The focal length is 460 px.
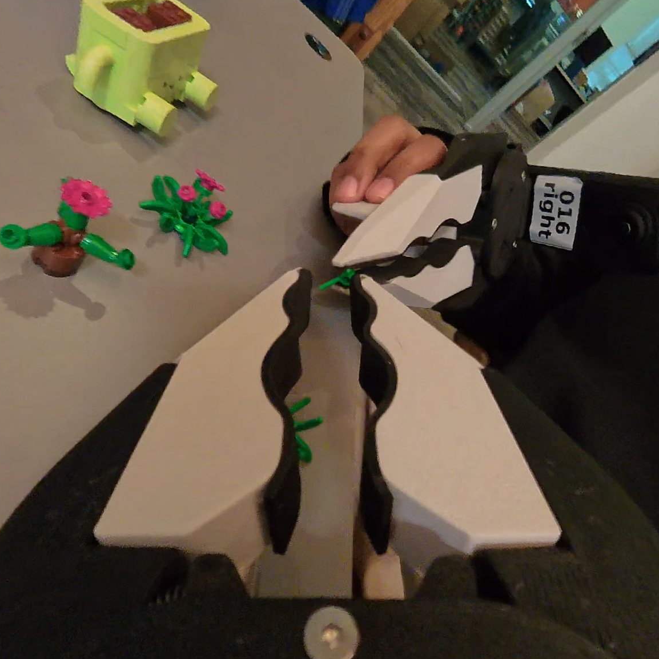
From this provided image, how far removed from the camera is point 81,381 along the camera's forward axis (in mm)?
159

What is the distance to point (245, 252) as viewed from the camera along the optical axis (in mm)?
246

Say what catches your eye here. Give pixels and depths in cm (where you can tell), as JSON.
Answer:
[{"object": "lime pot", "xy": [140, 53], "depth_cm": 20.4}, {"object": "stem", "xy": [333, 282]}]

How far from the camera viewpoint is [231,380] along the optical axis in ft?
0.301

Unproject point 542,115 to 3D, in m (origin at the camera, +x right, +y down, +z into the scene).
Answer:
(2.203, -2.211, 4.675)

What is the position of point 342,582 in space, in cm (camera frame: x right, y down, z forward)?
(0.5, 10.2, 18.6)

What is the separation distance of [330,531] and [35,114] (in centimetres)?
21.9

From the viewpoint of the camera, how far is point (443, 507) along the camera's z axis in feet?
0.222

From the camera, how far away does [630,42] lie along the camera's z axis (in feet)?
12.980

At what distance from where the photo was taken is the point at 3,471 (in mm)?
133

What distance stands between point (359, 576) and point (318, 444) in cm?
5.8

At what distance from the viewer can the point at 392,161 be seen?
0.225 meters

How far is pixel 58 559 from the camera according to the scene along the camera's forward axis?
0.204 feet
